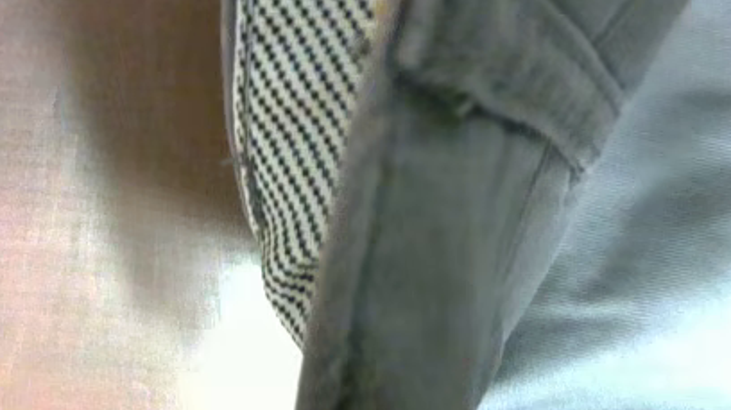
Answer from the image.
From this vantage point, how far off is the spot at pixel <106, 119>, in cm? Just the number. 8.9
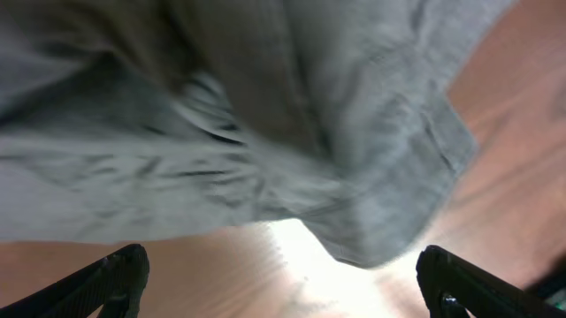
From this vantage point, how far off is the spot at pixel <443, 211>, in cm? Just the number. 29.4
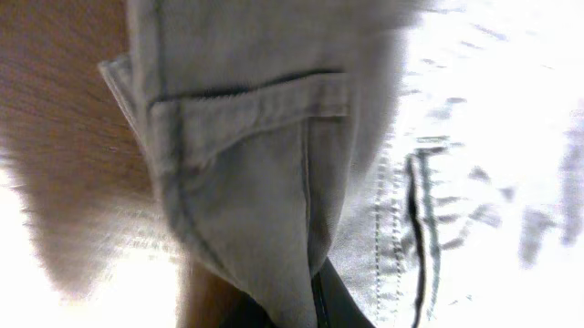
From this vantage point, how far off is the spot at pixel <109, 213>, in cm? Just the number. 9.6
